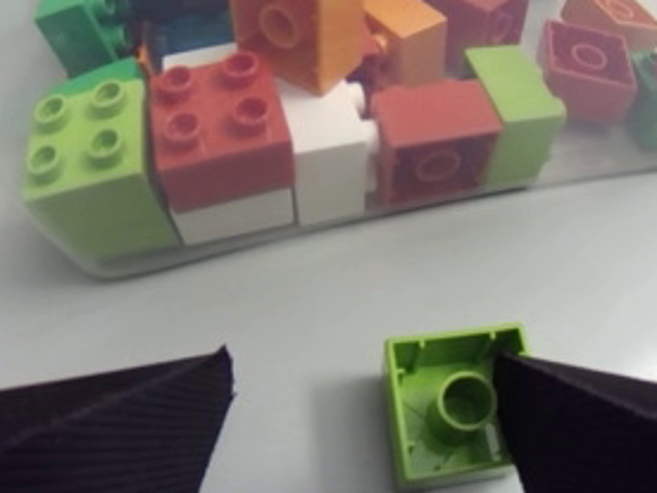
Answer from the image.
How far off is the spot at (227, 194) from whoever took this picture? Tell me briefly.
Estimated at 128 mm.
Tell me the distance from the camera to the spot at (44, 70). Tell me briefly.
Roughly 83 mm from the viewpoint.
What is the distance between the camera and the spot at (163, 10)? Tell me briefly.
79 mm from the camera.
depth from camera for the spot at (70, 10)
Tell me briefly.
Looks like 74 mm.
I'd like to know the distance between the spot at (163, 10) and the spot at (489, 475). Tell me briefly.
113 mm or so.
distance camera the spot at (60, 296)
Tell me briefly.
Estimated at 149 mm.
What's the 3D distance the spot at (227, 194) to the spot at (60, 296)? Tell me briefly.
About 66 mm apart.
